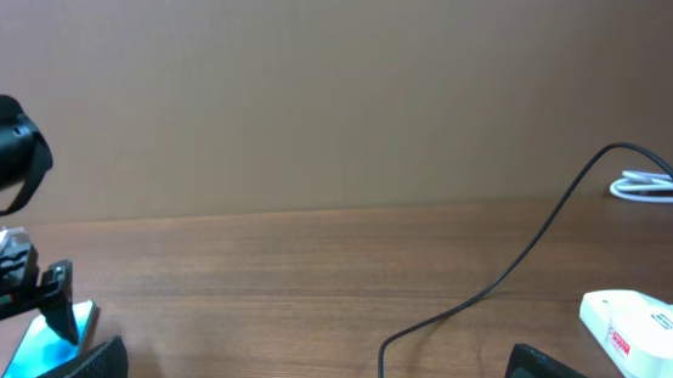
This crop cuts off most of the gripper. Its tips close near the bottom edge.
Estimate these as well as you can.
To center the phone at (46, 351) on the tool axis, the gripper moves 27.1 cm to the left and 21.2 cm down.
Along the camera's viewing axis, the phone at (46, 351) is 38.9 cm out.
